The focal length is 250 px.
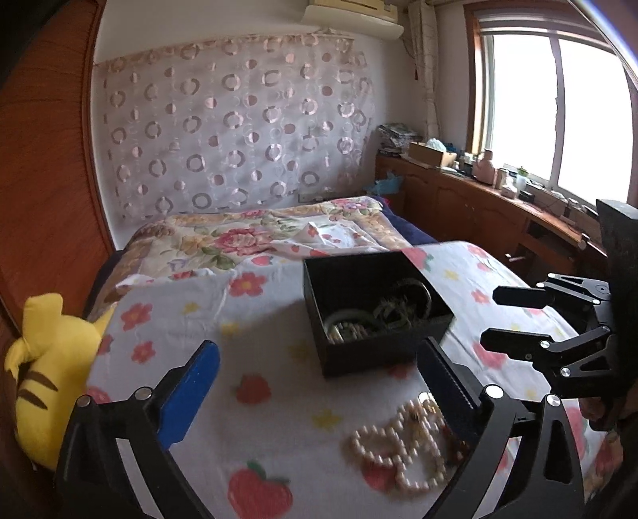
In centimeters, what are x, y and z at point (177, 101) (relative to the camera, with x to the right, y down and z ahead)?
(-103.6, -118.4, 131.8)

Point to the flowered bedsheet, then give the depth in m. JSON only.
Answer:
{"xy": [262, 383], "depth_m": 0.199}

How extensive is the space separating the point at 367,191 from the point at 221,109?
1332 millimetres

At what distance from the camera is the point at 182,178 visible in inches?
64.25

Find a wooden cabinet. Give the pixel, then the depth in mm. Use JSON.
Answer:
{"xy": [479, 207], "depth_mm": 1208}

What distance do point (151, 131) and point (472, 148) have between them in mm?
2452

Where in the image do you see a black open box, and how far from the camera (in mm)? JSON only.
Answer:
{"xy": [382, 351], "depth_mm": 197}

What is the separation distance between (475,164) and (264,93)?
162.1 centimetres

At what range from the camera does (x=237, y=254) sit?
90.0cm

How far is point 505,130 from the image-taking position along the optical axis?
1.280 meters

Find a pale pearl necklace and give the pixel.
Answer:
[402,447]

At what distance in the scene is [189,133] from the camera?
1.484m

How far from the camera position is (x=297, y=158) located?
1895 millimetres

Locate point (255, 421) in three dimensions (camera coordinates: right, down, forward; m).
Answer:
(-0.052, 0.132, 0.165)

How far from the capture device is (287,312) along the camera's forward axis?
281 millimetres

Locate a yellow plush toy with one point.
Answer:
[47, 380]

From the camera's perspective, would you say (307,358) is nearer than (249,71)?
Yes

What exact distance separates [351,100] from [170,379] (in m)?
2.201

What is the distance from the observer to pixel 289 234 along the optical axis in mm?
1068

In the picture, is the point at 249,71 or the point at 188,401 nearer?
the point at 188,401

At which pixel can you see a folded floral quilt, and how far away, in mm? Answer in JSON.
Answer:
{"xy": [255, 236], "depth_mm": 1059}

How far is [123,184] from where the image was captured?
143.0 centimetres

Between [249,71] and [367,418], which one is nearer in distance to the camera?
[367,418]
